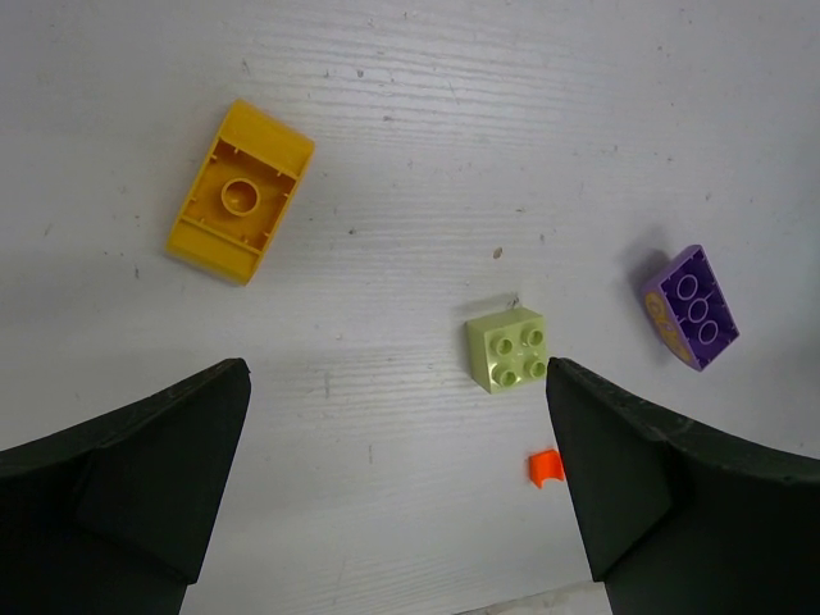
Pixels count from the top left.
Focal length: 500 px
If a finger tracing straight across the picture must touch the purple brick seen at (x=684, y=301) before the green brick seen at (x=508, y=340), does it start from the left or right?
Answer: Right
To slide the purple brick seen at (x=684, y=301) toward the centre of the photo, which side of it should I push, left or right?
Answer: Right
